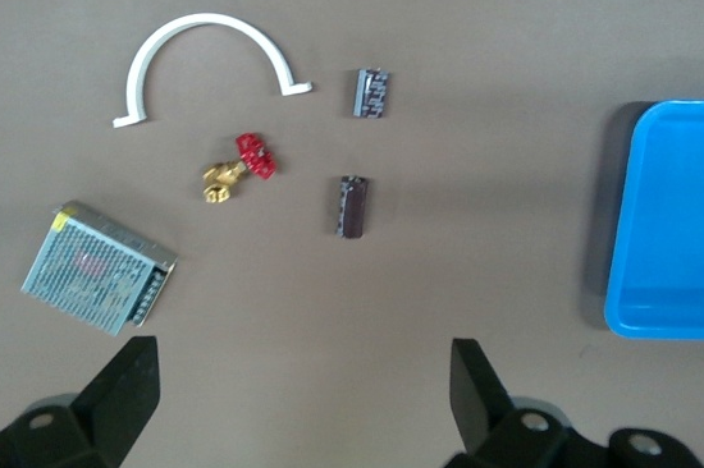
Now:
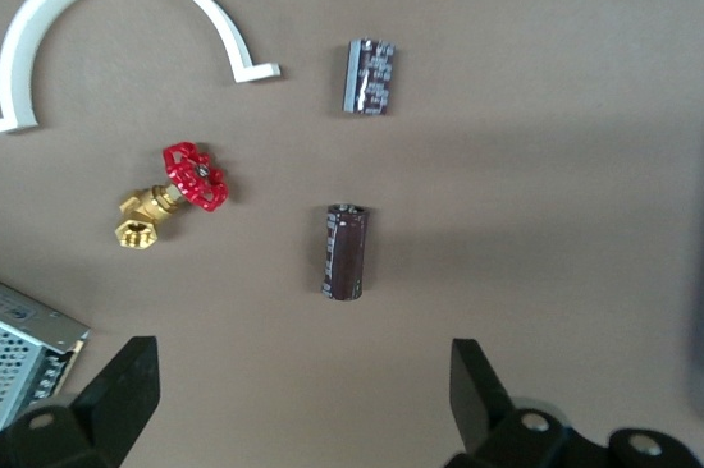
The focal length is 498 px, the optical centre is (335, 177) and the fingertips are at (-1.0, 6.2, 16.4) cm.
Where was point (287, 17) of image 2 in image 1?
[316, 49]
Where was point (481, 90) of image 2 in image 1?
[446, 101]
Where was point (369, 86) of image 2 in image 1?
[370, 100]
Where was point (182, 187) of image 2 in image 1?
[249, 164]
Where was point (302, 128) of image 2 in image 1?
[325, 124]
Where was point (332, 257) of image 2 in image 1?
[343, 211]
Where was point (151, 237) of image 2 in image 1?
[225, 195]
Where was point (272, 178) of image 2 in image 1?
[304, 157]
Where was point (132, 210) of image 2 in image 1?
[213, 177]
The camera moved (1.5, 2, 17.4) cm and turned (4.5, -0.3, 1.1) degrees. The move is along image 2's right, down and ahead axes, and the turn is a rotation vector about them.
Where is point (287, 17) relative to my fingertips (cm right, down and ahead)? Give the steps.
Same point in image 1: (316, 49)
Lens distortion: small
Without the rotation = (316, 49) rotated by (-4.5, 0.3, -1.1) degrees = (317, 90)
Disparity in y = 90 − 17 = 73 px
Pixels from centre = 90 − 177 = -87 px
Depth = (focal length × move down − pixels from centre × move ahead) / disparity = (498 × 2 − (-87) × 17.4) / 73 = (996 − (-1513.8)) / 73 = 2509.8 / 73 = 34.4 cm
Right of the camera ≈ -3.4 cm
Down from the camera ≈ -11.2 cm
From the fingertips = (right, down, depth) − fingertips = (-3.4, -11.2, 34.4) − (-1.0, 6.2, 16.4) = (-2.4, -17.4, 18.0) cm
Would closing now pinch that exact spot? no
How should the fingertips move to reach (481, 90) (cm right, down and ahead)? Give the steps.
Same point in image 1: (446, 101)
Lens distortion: small
Without the rotation = (446, 101) rotated by (-4.5, 0.3, -1.1) degrees = (447, 138)
Disparity in y = 138 − 90 = 48 px
Pixels from centre = 138 − 177 = -39 px
Depth = (focal length × move down − pixels from centre × move ahead) / disparity = (498 × 2 − (-39) × 17.4) / 48 = (996 − (-678.6)) / 48 = 1674.6 / 48 = 34.9 cm
Right of the camera = (x − centre x) × depth / focal length = (481 − 335) × 34.9 / 498 = 10.2 cm
Down from the camera = (y − centre y) × depth / focal length = (90 − 177) × 34.9 / 498 = -6.1 cm
From the fingertips = (right, down, depth) − fingertips = (10.2, -6.1, 34.9) − (-1.0, 6.2, 16.4) = (11.2, -12.3, 18.5) cm
Would closing now pinch that exact spot? no
